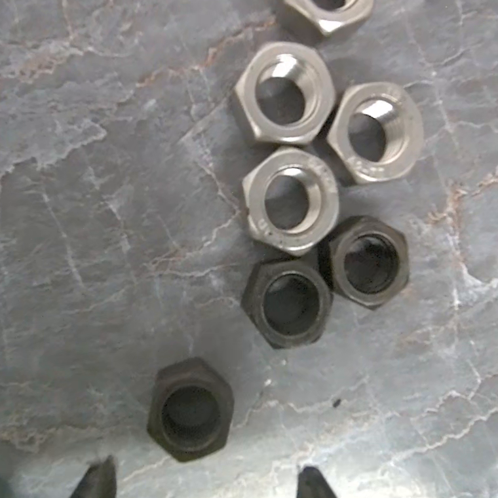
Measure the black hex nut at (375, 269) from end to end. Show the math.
True span ≈ 2.3 cm
Opposite edges: (335, 228), (398, 292)
Apparent span = √((398 − 335)² + (292 − 228)²) = 90 px
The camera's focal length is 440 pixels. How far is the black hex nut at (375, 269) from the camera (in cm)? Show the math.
Distance = focal length × true span ÷ apparent span = 440 × 2.3 ÷ 90 = 11.2 cm
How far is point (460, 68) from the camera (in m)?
0.126
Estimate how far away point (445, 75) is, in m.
0.126
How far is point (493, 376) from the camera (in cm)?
12.8
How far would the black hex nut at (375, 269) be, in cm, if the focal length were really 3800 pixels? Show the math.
Distance = focal length × true span ÷ apparent span = 3800 × 2.3 ÷ 90 = 97.1 cm
